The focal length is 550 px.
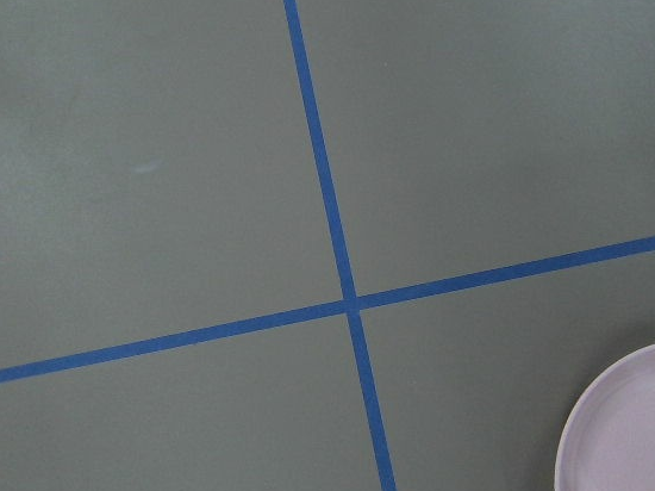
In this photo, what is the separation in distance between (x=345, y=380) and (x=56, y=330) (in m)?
0.232

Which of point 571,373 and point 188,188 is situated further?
point 188,188

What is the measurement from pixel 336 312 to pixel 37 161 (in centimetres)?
28.3

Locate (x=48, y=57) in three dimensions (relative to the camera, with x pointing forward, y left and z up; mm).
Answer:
(480, 246, 165)

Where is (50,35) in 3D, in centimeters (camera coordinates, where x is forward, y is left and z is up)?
(48.4, 24.6, 18.7)

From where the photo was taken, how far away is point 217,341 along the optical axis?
16.77 inches

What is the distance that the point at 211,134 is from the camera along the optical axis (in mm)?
456

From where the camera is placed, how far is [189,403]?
1.376 ft

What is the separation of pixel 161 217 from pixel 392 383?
22.4 centimetres

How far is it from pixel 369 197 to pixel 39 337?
284mm

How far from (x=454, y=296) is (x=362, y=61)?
0.677 ft

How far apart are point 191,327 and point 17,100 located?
0.836 feet

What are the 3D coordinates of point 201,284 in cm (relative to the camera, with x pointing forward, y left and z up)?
(43.5, 9.9, -3.0)

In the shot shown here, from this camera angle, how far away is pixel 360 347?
417 millimetres

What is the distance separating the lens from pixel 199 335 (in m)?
0.428

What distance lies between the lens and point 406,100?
0.449m

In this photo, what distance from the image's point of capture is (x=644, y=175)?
424 millimetres

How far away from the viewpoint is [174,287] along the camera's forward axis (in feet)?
1.430

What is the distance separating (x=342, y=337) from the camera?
419 millimetres

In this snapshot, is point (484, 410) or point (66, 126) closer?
point (484, 410)

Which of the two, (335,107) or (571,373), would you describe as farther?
(335,107)
